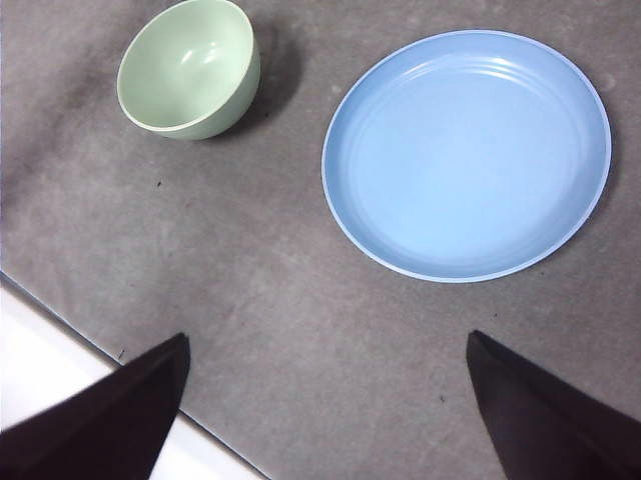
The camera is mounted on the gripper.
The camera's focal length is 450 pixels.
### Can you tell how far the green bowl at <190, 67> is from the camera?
17.8 inches.

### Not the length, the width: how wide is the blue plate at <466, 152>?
7.9 inches.

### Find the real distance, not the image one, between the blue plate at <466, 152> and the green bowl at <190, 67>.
11.2 inches.

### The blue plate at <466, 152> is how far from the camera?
13.7 inches.

